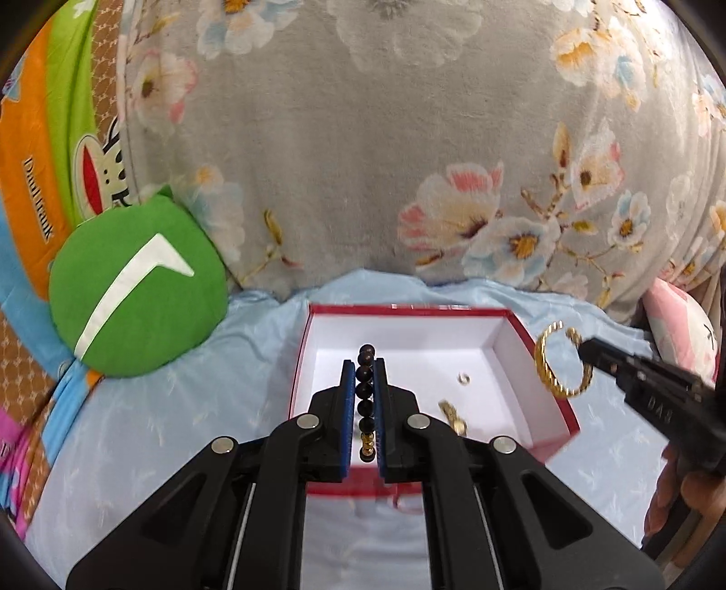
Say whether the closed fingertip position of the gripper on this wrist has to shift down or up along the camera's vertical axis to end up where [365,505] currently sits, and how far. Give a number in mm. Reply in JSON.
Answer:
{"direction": "down", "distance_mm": 197}

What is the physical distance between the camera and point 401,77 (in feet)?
0.977

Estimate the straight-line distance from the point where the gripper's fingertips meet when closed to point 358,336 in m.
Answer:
0.309

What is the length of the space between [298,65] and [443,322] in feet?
1.465

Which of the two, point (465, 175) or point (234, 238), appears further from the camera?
point (234, 238)

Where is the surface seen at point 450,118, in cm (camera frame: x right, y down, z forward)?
(12.8, -25.7, 33.5)

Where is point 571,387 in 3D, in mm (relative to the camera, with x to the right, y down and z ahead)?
(378, 169, 380)

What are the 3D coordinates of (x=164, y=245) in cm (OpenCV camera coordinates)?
(-33.7, -8.3, 38.1)

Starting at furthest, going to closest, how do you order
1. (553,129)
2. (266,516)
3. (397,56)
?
(553,129) > (397,56) > (266,516)

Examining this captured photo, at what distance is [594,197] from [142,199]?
901 mm

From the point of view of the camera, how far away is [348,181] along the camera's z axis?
413 mm

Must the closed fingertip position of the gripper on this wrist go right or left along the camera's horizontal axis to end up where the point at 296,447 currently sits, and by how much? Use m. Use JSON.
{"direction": "left", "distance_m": 0.017}

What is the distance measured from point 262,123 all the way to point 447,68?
28.0cm

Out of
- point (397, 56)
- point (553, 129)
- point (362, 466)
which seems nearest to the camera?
point (362, 466)

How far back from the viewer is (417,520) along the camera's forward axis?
226 millimetres

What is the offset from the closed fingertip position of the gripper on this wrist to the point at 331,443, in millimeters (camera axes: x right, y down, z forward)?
(-8, 7, -61)

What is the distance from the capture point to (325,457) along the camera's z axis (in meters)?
0.065

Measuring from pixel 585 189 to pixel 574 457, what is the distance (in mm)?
476

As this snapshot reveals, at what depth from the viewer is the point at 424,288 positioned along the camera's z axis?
49.0 cm

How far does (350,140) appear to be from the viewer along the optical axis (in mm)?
366

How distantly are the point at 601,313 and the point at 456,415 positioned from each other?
522mm

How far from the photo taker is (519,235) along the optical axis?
0.470 metres

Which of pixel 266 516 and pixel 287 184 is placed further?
pixel 287 184

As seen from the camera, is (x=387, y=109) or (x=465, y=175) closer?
(x=387, y=109)

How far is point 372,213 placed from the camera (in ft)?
1.485

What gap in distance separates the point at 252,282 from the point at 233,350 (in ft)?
0.541

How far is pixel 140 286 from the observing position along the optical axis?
0.342 m
